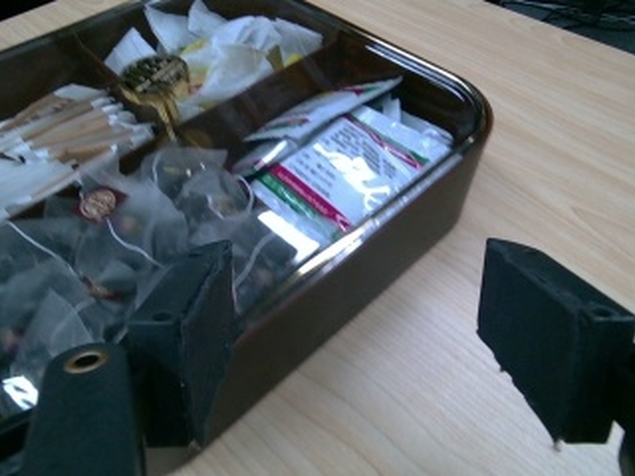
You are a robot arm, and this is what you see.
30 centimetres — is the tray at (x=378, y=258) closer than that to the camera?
yep
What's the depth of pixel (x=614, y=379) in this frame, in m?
approx. 0.068 metres
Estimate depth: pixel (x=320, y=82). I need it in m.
approx. 0.277 metres
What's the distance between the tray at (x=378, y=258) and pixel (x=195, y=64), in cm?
approx. 16.7 centimetres
